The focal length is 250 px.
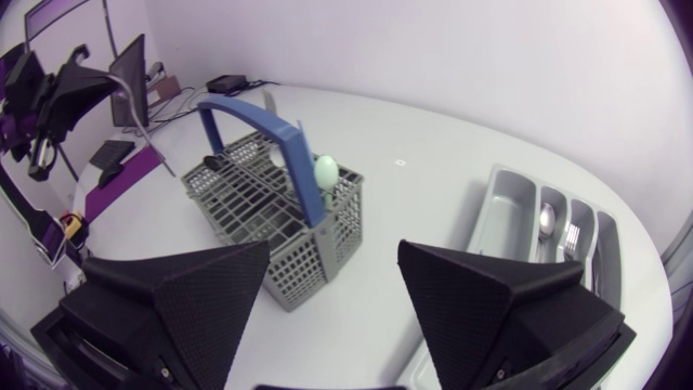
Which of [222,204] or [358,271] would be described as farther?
[358,271]

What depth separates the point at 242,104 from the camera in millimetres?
205

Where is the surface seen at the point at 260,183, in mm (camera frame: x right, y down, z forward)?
(-86, 1, 268)

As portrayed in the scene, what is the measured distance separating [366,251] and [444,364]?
265mm

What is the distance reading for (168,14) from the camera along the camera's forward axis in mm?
1244

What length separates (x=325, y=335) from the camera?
24.2cm

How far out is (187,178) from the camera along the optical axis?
0.301 meters

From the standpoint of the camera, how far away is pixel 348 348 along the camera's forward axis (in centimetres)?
22.7

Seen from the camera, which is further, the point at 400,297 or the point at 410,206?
the point at 410,206

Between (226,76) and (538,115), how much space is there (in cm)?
131.0

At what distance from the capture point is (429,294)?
0.253ft

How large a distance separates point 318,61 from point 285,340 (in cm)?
81.5

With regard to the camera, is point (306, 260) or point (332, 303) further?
point (332, 303)

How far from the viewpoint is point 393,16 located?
1.757 feet

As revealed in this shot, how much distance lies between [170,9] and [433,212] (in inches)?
83.48

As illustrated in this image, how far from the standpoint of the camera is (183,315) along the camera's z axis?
43 millimetres

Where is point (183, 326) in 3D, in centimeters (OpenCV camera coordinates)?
(-3.6, 3.4, 4.3)

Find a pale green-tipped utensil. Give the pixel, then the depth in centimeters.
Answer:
(324, 168), 24.8 centimeters
